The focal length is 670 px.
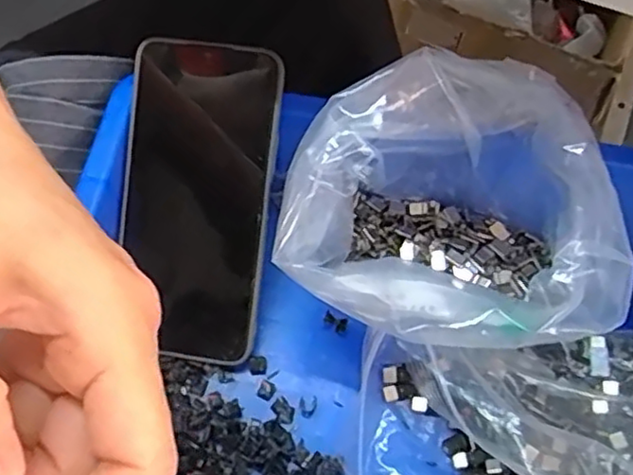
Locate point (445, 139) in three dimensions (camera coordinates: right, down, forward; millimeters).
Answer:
(61, -46, 316)

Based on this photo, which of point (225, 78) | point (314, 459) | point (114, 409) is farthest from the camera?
point (225, 78)

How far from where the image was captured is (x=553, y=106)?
0.958ft

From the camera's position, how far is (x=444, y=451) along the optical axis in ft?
1.105

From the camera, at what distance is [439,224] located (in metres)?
0.385

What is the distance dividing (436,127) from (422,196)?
0.249ft

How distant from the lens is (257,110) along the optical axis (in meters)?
0.731

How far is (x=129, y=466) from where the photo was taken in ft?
0.503

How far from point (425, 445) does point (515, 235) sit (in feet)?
0.414

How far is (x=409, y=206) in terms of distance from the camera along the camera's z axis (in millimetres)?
388

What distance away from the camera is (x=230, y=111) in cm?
74.4

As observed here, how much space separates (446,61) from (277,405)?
0.189 metres

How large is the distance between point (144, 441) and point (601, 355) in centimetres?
25.8

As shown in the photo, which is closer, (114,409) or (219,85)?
(114,409)

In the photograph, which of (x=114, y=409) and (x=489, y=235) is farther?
(x=489, y=235)

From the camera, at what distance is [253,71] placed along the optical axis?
707mm

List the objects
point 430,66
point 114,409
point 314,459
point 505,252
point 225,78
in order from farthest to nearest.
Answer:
point 225,78
point 505,252
point 314,459
point 430,66
point 114,409

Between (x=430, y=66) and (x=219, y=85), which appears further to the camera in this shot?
(x=219, y=85)

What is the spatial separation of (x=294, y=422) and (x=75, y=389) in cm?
20.1

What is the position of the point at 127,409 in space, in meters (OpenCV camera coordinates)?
(-0.043, 0.039, 0.153)

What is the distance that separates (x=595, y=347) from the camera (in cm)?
34.1

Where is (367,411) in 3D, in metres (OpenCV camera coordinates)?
(0.027, 0.091, 0.349)

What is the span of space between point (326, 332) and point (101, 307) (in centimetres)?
22.3
